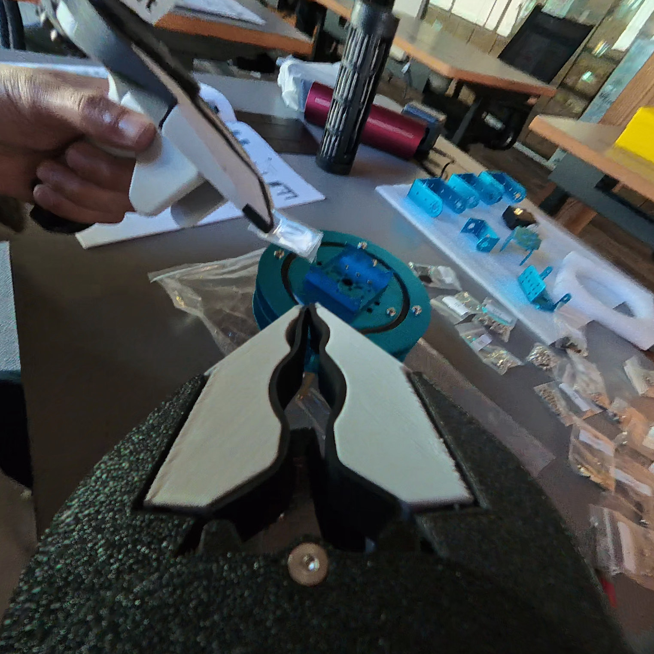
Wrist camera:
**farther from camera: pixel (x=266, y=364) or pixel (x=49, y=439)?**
Pixel (x=49, y=439).

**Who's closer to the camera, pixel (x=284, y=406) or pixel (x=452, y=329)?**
Pixel (x=284, y=406).

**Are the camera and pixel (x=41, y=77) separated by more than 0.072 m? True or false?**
True.

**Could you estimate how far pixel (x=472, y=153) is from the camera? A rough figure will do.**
3.36 m.

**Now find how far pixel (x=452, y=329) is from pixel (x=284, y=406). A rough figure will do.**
0.29 m.

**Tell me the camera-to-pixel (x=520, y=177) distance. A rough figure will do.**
3.27 m.

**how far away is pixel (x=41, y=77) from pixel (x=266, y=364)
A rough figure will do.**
0.20 m.

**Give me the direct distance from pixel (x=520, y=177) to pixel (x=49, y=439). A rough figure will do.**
3.87 m.

